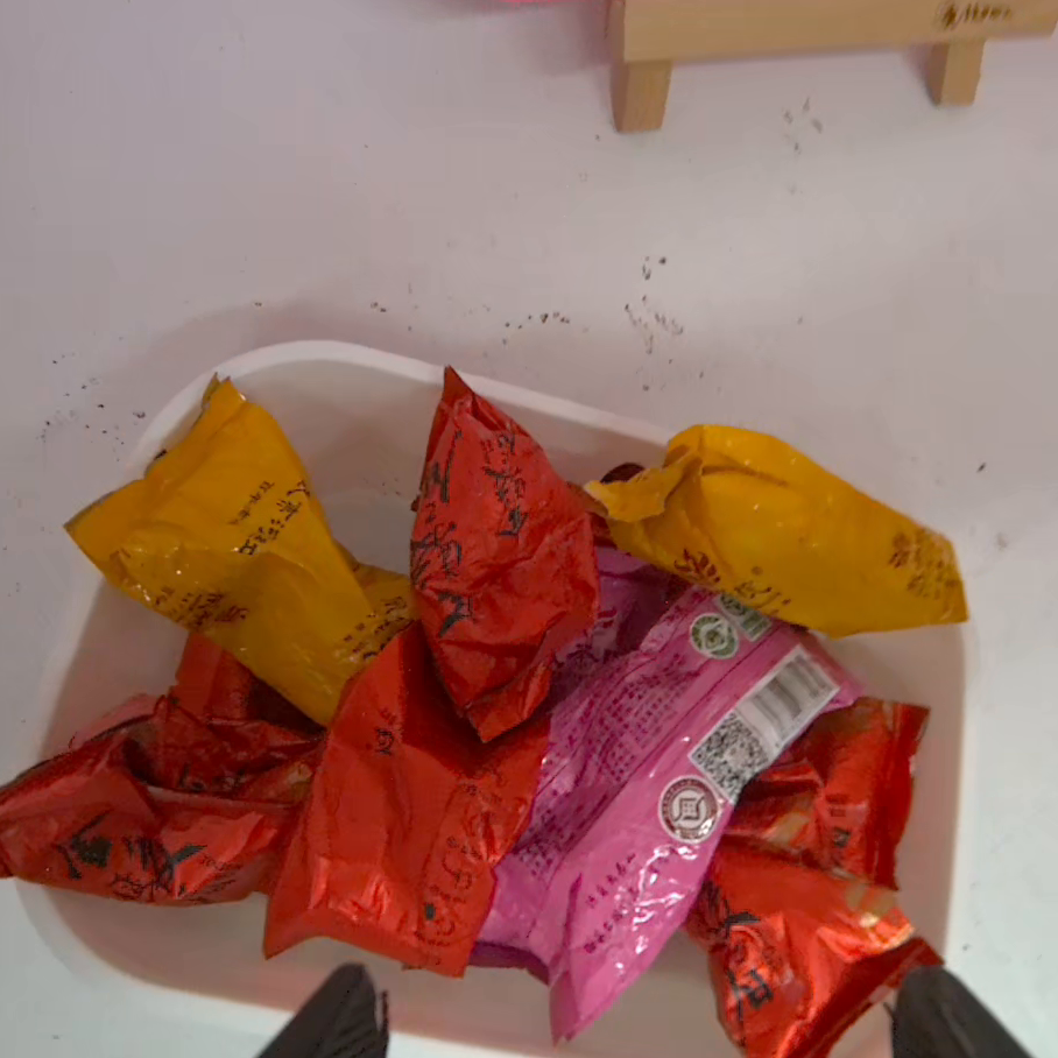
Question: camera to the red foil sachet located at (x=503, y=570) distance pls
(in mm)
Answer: 195 mm.

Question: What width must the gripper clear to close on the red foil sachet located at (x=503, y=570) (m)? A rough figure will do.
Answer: 0.05 m.

